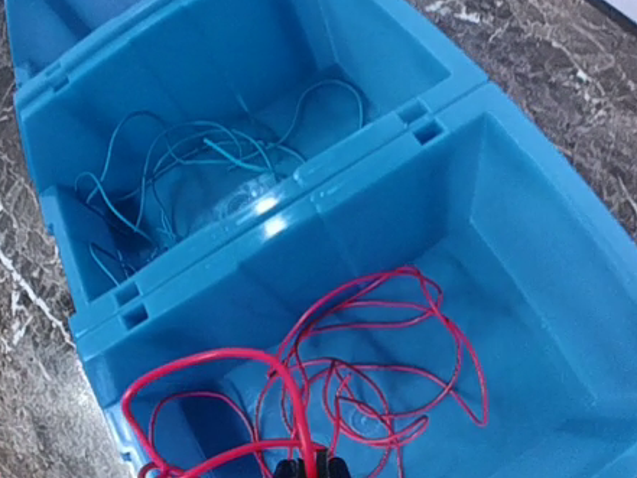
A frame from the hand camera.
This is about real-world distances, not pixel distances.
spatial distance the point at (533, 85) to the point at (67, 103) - 29.8 centimetres
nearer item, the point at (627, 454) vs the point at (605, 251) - the point at (627, 454)
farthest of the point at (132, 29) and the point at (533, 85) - the point at (533, 85)
